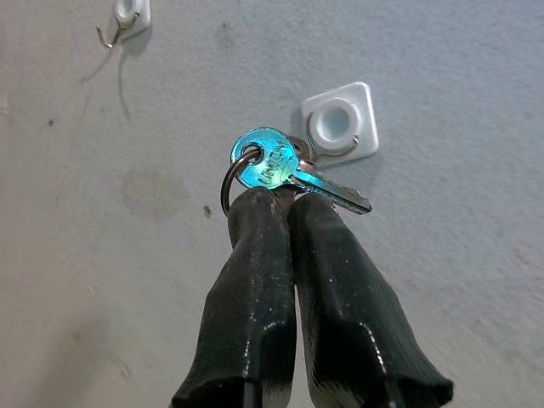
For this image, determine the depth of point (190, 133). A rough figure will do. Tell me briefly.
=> Somewhere near 27 centimeters.
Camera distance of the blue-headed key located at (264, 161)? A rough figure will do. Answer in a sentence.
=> It's roughly 11 centimeters from the lens.
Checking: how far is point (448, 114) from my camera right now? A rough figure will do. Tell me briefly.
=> 17 centimeters.
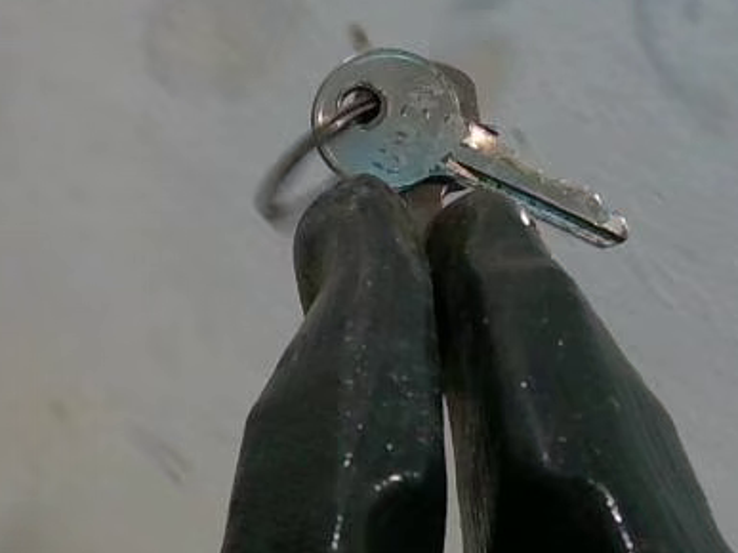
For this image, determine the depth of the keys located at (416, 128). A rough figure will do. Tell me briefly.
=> Somewhere near 11 centimeters.
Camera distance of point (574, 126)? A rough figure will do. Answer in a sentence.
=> It's roughly 20 centimeters from the lens.
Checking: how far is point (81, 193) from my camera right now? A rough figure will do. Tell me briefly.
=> 32 centimeters.
